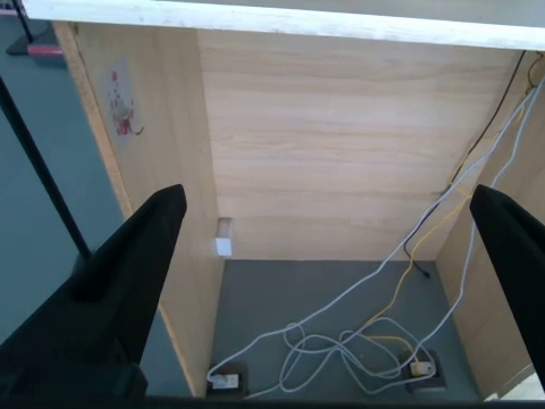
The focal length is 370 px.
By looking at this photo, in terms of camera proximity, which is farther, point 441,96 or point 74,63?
point 441,96

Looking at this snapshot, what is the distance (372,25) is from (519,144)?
0.790 meters

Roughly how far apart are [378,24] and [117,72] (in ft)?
0.862

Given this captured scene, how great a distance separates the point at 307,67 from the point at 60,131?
1.438 meters

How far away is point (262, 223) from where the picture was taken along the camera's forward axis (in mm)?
1162

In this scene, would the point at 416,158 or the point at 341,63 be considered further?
the point at 416,158

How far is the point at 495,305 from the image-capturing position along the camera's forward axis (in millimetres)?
950

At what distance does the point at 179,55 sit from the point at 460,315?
1041 mm

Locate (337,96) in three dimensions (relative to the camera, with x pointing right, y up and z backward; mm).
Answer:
(152, 246, -872)

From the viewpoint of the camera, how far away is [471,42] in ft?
0.934

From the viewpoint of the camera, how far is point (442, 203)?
3.586 feet

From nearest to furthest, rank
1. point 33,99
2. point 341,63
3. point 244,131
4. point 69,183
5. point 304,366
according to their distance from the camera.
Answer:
point 341,63, point 244,131, point 304,366, point 69,183, point 33,99

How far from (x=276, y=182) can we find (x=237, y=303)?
1.333 ft

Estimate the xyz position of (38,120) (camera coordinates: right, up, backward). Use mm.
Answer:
(-1071, 382, -1864)

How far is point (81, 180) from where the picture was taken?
1.641 m

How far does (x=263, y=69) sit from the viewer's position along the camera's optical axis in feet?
2.728

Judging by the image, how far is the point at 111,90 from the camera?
0.387 m

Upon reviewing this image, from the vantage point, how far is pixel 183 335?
2.484 feet

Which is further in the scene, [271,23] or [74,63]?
[74,63]

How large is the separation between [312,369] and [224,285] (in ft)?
1.218

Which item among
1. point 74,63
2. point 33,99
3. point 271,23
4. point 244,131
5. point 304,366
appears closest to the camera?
point 271,23

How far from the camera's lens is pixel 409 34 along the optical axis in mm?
284

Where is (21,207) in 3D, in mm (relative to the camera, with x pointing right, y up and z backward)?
(-932, -13, -1511)
